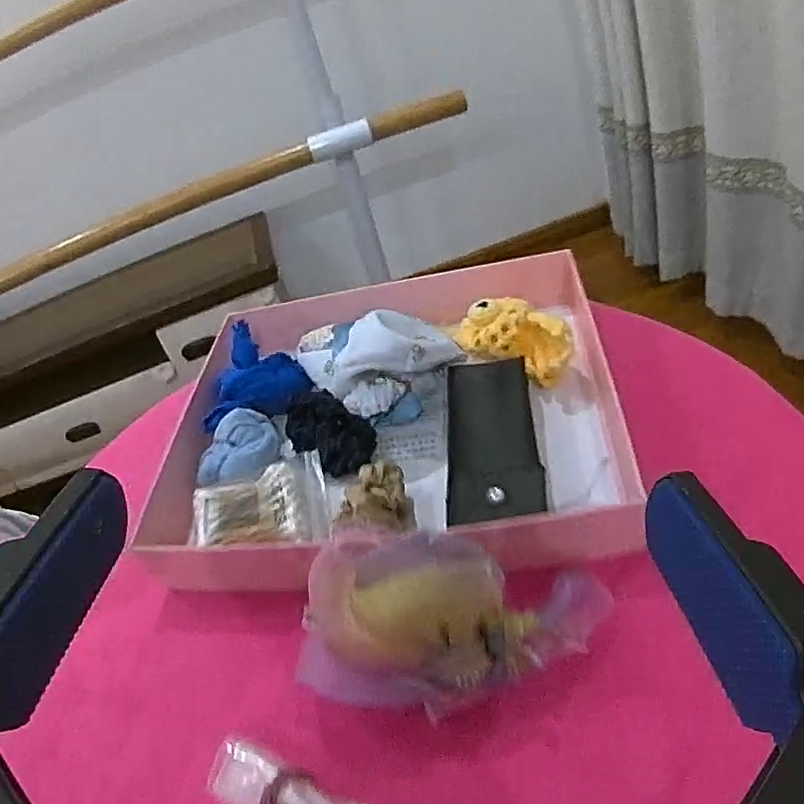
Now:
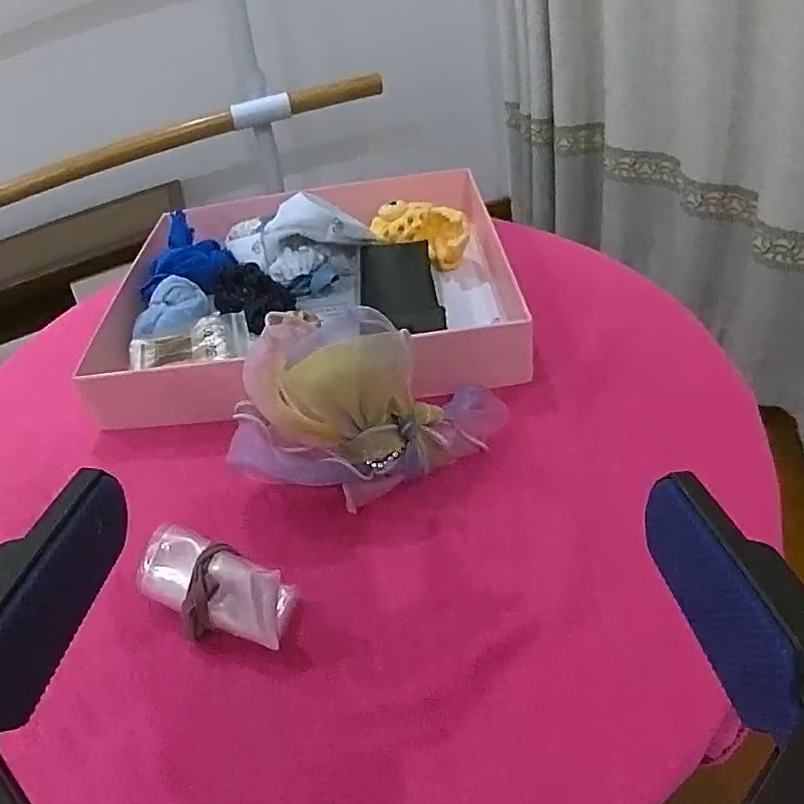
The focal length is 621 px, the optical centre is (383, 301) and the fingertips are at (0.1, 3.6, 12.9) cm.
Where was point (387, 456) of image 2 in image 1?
[473, 676]
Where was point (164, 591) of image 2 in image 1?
[234, 799]
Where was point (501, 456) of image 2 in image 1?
[603, 653]
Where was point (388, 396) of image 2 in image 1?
[473, 620]
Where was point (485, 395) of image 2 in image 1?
[588, 583]
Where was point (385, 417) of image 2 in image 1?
[470, 639]
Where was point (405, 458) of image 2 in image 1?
[494, 675]
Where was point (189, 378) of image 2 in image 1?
[255, 560]
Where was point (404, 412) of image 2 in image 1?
[492, 627]
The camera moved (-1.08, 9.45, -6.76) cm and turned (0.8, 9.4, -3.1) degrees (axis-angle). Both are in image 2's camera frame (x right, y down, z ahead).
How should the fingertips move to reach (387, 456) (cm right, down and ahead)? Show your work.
In image 1: (473, 676)
Lens distortion: too large to triangulate
Depth by eye ≈ 31.2 cm
Right of the camera ≈ 0.2 cm
Down from the camera ≈ 8.0 cm
From the fingertips = (right, down, depth) - fingertips = (0.2, 8.0, 31.2) - (0.1, 3.6, 12.9) = (0.1, 4.4, 18.3) cm
Between the fingers? no
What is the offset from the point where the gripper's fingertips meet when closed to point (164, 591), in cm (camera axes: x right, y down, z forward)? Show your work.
In image 1: (234, 799)
Lens distortion: too large to triangulate
Depth by eye ≈ 25.9 cm
Right of the camera ≈ -10.4 cm
Down from the camera ≈ 13.8 cm
From the fingertips = (right, down, depth) - fingertips = (-10.4, 13.8, 25.9) - (0.1, 3.6, 12.9) = (-10.5, 10.2, 13.0) cm
Between the fingers? no
